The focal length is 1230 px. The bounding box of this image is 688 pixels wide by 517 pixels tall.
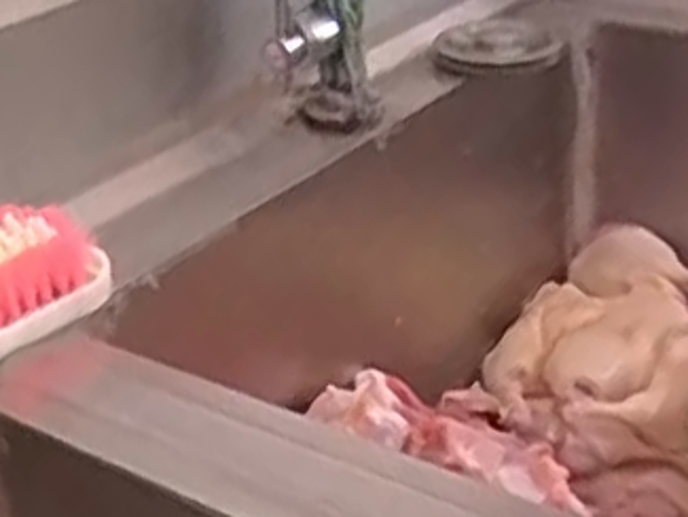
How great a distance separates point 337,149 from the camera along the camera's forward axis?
734 mm

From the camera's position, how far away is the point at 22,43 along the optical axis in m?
0.606

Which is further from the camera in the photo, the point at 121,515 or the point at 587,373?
the point at 587,373

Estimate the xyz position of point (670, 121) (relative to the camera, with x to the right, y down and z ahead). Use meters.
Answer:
(0.248, -0.104, 0.934)

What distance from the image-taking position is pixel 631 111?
0.942 metres

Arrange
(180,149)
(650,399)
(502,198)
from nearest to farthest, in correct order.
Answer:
(180,149) → (650,399) → (502,198)

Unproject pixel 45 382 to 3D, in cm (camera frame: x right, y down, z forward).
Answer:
(-12.2, 5.1, 50.4)

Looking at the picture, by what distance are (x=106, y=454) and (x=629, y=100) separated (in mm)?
598

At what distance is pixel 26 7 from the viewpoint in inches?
23.73

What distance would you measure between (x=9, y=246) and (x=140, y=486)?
14.1 cm

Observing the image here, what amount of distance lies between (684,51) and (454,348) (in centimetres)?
26.7

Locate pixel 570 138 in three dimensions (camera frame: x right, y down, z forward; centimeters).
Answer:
(16.7, -8.8, 90.4)

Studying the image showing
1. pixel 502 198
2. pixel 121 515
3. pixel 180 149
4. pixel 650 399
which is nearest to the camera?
pixel 121 515

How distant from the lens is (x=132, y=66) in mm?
662

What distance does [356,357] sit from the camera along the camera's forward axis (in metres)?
0.795

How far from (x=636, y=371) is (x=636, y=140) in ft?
0.707

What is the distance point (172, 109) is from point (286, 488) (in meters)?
0.313

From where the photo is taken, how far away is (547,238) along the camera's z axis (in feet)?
3.080

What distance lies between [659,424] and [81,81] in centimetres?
41.8

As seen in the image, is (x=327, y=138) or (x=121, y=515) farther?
(x=327, y=138)

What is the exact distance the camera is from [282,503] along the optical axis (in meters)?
0.427

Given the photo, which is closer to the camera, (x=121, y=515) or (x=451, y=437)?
(x=121, y=515)

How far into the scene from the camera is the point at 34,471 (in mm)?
491
